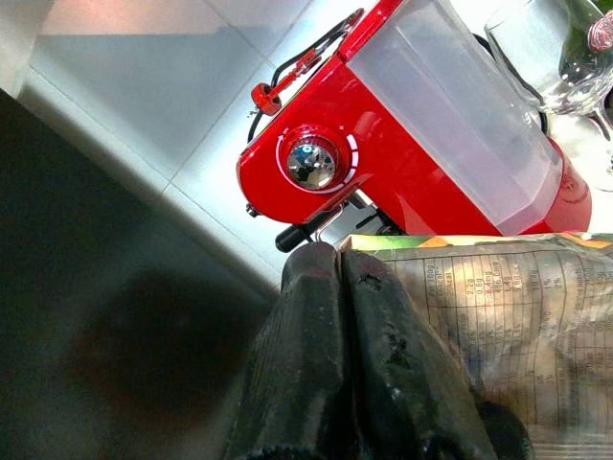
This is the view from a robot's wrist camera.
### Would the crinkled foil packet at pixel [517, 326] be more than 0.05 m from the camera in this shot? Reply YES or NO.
YES.

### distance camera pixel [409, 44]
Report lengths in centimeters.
Around 29.4 cm.

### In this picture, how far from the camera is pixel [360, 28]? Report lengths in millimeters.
Around 284 mm.

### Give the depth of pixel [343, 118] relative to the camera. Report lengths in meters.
Around 0.316 m.

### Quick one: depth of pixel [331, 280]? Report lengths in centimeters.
Around 7.4 cm.

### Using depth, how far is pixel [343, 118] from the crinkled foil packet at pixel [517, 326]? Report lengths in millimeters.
Around 241 mm.

